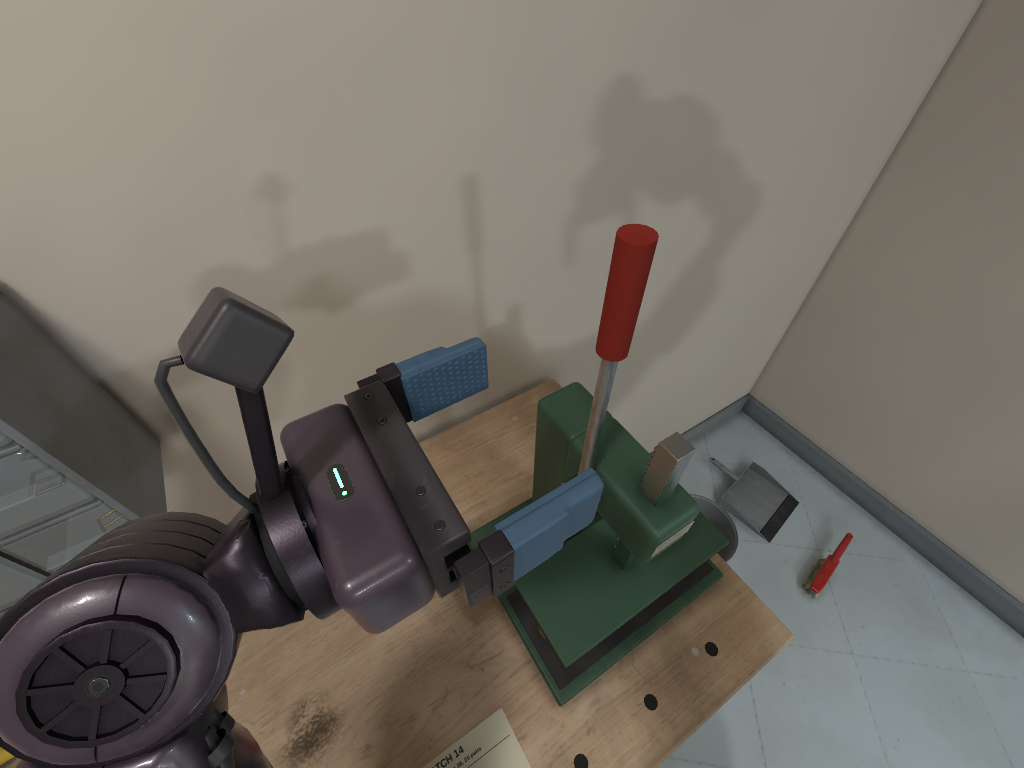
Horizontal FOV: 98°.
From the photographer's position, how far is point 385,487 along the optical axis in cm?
18.7

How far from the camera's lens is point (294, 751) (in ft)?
1.883

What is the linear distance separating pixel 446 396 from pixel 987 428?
1778mm

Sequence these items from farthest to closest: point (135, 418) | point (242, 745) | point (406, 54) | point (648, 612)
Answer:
point (648, 612) > point (135, 418) > point (406, 54) > point (242, 745)

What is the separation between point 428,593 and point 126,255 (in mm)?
500

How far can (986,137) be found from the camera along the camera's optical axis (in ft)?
3.529

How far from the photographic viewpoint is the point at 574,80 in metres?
0.597

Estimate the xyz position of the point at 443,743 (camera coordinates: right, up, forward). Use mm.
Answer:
(-89, -469, 579)

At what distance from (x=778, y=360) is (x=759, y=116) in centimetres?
121.5

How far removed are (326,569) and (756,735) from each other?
164.1 cm

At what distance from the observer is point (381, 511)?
0.583 feet

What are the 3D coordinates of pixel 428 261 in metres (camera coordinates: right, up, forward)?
(-0.123, 0.181, 0.655)

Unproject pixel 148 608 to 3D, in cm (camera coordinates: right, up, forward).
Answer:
(-12.1, -7.5, 14.8)

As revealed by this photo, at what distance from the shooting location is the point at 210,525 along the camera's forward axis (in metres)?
0.198

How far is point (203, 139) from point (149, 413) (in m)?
0.356

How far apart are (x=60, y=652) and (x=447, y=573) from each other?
0.404 feet

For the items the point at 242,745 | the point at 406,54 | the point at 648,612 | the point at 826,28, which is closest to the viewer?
the point at 242,745

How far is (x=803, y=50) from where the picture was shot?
2.605 ft

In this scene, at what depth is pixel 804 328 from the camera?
1659 mm

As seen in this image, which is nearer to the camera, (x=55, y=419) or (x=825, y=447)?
(x=55, y=419)

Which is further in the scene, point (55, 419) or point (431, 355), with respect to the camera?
point (55, 419)

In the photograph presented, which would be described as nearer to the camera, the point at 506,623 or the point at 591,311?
the point at 506,623

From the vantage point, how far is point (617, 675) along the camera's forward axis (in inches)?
24.70
